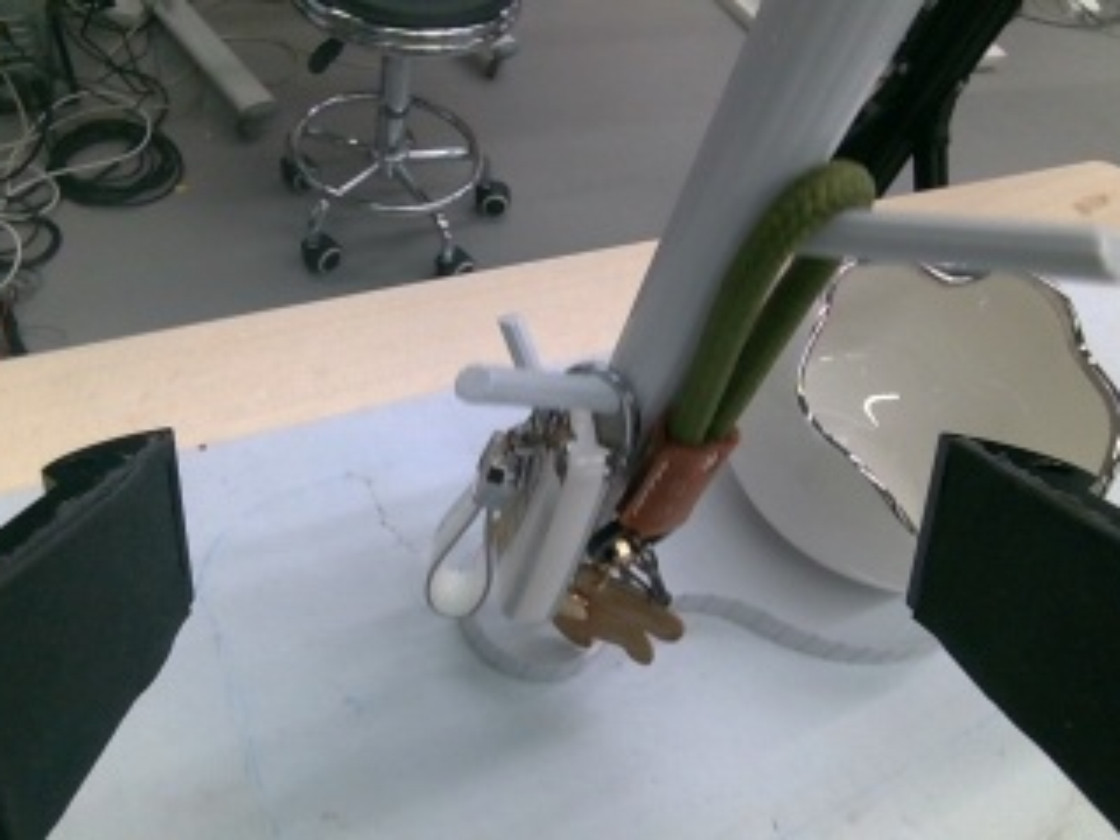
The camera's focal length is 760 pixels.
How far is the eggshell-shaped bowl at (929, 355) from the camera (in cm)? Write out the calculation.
Physical size ≈ 13.9 cm
Edge pixels: (746, 493), (1074, 328)
Size in the image = √((1074 - 746)² + (493 - 328)²) = 367 px
Distance from the camera = focal length · physical size / size in the image = 760 · 13.9 / 367 = 28.8 cm
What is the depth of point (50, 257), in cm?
118.8
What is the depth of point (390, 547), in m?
0.29
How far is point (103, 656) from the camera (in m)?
0.07
